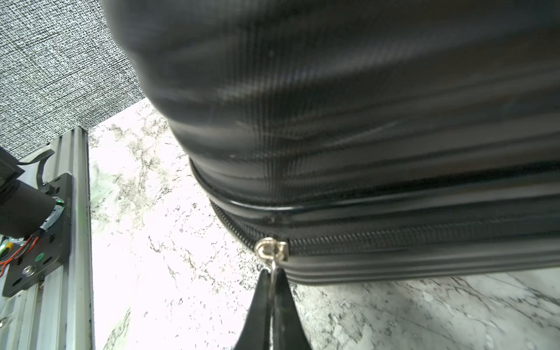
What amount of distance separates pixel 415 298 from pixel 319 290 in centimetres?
7.5

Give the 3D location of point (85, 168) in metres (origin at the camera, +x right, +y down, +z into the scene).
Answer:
(-0.379, -0.003, 0.396)

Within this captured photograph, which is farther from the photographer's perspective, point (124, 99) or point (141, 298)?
point (124, 99)

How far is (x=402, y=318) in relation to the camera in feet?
0.497

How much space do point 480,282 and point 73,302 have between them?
40.6cm

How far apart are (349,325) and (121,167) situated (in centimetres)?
43.0

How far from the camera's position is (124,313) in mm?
206

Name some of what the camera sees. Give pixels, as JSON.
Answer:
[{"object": "zipper track", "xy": [394, 239]}, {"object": "slider", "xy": [271, 248]}]

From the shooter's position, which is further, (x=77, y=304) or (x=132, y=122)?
(x=132, y=122)

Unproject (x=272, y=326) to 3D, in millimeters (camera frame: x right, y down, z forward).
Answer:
(0, 48, 65)

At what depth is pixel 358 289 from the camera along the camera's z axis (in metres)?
0.169

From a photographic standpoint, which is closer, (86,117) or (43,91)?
(43,91)

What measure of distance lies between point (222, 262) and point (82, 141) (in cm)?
49.9

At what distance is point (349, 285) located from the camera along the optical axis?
0.173 meters

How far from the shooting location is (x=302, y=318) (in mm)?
167

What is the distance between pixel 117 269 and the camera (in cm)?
24.0

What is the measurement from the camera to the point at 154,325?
0.191 meters

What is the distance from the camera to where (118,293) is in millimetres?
221
